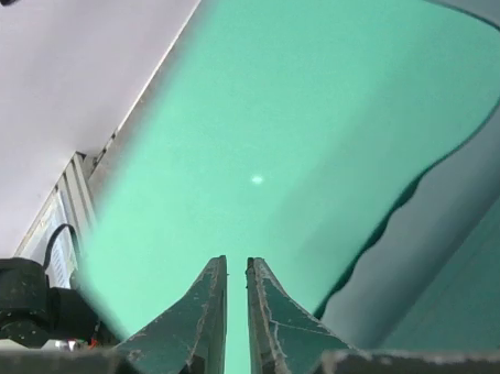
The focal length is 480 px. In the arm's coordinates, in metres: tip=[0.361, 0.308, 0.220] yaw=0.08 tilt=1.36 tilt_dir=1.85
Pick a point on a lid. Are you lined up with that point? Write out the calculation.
Lid: pixel (335, 78)
Spot straight below the gripper: (320, 290)
Error right in the image ~ 0.020 m
Error up in the image ~ 0.083 m
Image right, in the arm's axes = (cos(yaw), sin(yaw)) = (cos(0.08), sin(0.08)) = (0.997, 0.080)
Image up, in the arm's axes = (-sin(yaw), cos(yaw)) = (-0.080, 0.997)
Move = error right * image right + error up * image up = 0.020 * (0.997, 0.080) + 0.083 * (-0.080, 0.997) = (0.013, 0.084) m
Goal = tip + move = (0.361, 0.308) + (0.013, 0.084) = (0.374, 0.392) m
Distance to move = sqrt(0.013**2 + 0.084**2) = 0.085 m
Lined up (within 0.02 m)? 0.085 >= 0.02, so no
